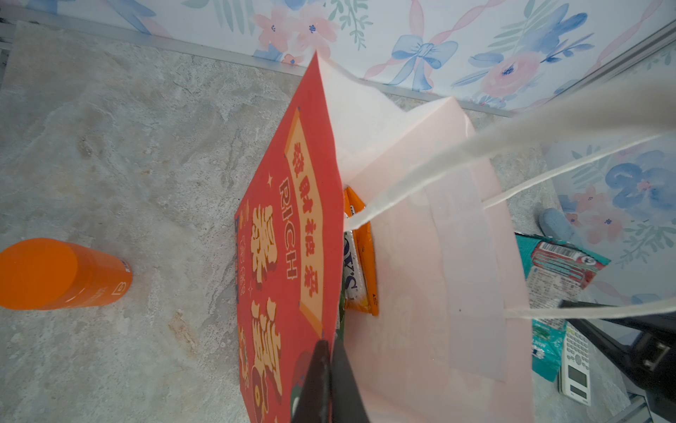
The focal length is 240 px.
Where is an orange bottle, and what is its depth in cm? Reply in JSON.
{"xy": [55, 274], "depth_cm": 18.3}
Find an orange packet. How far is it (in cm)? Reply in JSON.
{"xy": [367, 256], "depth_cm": 27.5}
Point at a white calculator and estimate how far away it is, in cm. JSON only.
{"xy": [574, 375], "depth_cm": 48.9}
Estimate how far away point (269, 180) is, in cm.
17.3
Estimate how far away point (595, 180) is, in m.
0.635
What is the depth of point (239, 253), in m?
0.288
